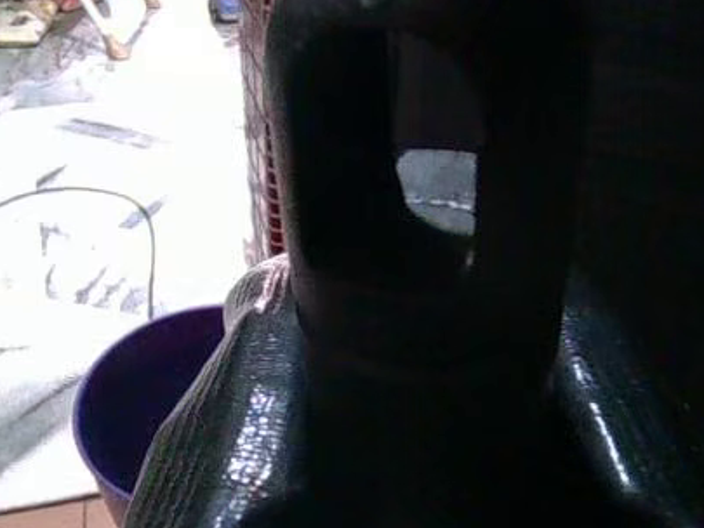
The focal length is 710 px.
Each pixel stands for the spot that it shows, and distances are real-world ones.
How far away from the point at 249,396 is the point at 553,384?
27 millimetres

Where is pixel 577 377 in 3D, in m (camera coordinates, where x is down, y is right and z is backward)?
(0.010, 0.020, -0.063)

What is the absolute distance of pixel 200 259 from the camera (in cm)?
133.1

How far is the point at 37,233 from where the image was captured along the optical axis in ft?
4.540

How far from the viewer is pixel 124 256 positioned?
4.383 feet

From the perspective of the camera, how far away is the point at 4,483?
3.118ft

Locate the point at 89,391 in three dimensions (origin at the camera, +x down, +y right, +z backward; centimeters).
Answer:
(12.7, -26.2, -70.3)

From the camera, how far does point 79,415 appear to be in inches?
26.37

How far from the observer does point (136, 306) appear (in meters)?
1.228

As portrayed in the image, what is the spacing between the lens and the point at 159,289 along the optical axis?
1.266 m

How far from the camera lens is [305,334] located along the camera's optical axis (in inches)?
2.53

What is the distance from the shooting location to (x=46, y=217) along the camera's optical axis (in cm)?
142.7

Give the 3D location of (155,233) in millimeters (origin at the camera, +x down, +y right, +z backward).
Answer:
(-60, -390, -1393)
